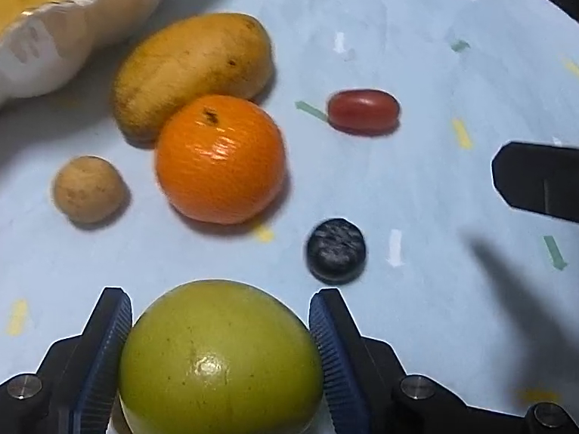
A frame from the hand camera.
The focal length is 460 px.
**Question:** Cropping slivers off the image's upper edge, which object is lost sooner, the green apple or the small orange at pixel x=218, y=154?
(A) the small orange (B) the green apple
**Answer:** A

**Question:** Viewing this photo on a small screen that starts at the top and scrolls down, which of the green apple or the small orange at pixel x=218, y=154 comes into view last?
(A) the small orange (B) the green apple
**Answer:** B

